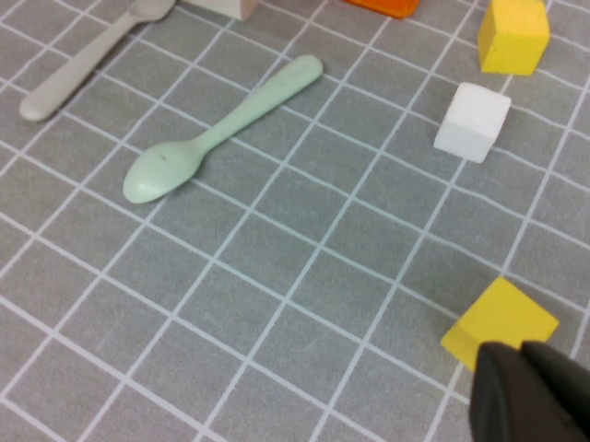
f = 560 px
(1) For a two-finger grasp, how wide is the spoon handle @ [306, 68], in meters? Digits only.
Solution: 0.015
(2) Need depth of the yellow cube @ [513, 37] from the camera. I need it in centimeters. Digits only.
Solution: 35.7
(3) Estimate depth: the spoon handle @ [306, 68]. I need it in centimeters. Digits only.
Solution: 37.1
